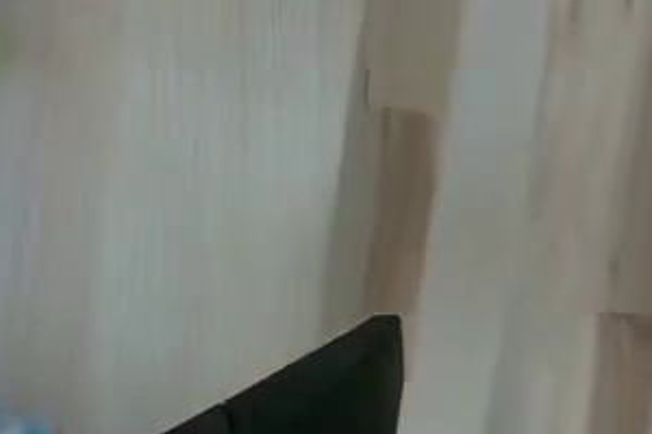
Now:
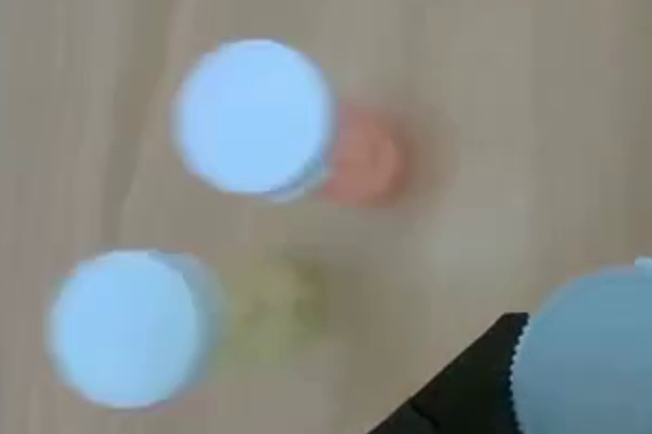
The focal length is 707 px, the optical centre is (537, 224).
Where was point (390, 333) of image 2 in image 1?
[79, 72]
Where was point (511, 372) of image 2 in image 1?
on the gripper
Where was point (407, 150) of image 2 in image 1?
out of view
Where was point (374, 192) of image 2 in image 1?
out of view
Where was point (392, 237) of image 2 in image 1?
out of view
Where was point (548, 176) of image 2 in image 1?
out of view
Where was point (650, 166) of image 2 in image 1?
out of view
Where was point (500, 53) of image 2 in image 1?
out of view
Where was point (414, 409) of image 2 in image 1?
on the gripper
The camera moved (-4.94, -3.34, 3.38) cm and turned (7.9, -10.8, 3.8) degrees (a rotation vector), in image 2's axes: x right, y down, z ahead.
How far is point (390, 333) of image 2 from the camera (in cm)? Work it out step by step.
Same point in image 1: (79, 72)
Lens distortion: small
With the camera's turn undone = (79, 72) rotated by (-7.9, 10.8, -3.8) degrees = (250, 204)
Parallax in x = 250 - 390 = -140 px
Pixels from centre = 250 - 537 = -287 px
Depth = (focal length * move right - pixels from centre * move ahead) / parallax = (707 * (-4.94) - (-287) * 3.38) / (-140) = (-3492.58 - (-970.06)) / (-140) = -2522.52 / (-140) = 18.0 cm
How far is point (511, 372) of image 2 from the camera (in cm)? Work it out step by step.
Same point in image 1: it moves with the camera, so can't triangulate
Depth by eye: about 7.9 cm
